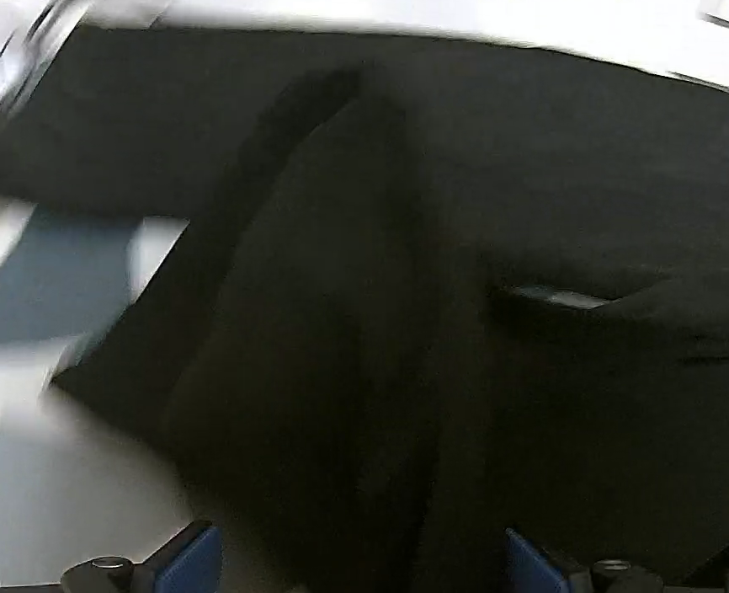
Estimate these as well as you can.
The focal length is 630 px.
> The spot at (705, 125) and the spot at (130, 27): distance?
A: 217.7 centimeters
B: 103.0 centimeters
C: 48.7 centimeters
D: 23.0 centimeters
C
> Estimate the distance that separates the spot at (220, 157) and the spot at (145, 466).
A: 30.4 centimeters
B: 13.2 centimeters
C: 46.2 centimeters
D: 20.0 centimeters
D
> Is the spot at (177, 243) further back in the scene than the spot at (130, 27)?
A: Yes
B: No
B
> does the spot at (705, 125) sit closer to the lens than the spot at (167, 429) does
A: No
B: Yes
A
